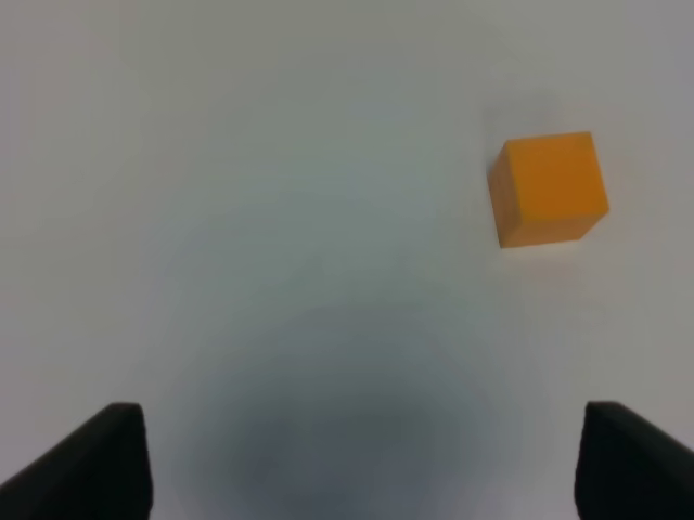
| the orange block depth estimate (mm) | 300 |
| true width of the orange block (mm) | 52 |
